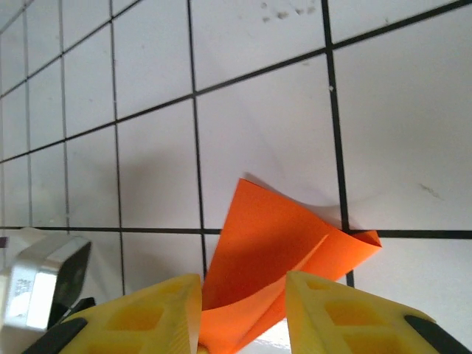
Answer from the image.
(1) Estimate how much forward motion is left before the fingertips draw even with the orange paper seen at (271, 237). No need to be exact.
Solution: 0.08 m along the approach axis.
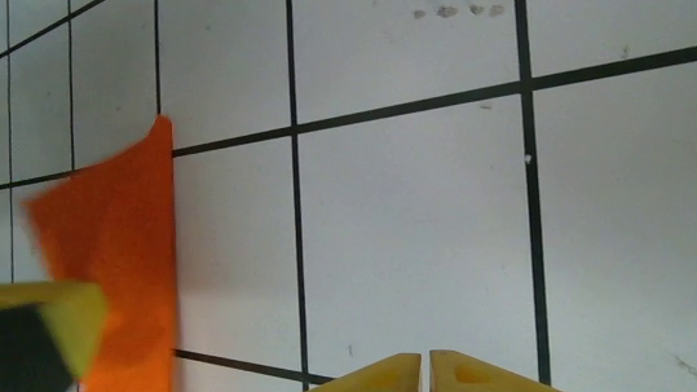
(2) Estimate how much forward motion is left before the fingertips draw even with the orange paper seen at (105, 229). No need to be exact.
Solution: 0.16 m along the approach axis.
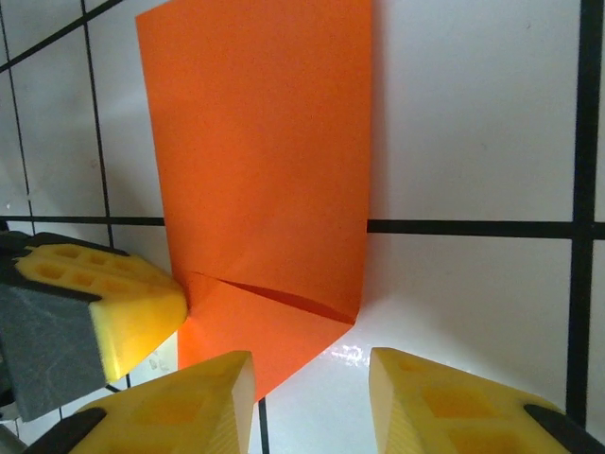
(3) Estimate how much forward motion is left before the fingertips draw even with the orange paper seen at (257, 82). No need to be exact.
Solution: 0.07 m along the approach axis.
